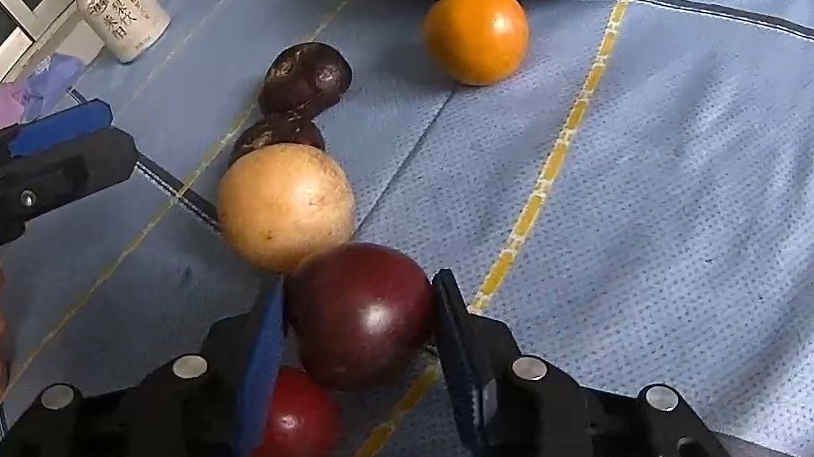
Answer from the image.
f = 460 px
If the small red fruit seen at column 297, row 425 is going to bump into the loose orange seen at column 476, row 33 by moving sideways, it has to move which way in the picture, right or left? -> Right
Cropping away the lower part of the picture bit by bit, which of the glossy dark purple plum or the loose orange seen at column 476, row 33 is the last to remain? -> The loose orange
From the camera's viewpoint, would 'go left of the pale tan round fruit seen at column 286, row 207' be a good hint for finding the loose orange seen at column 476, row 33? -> No
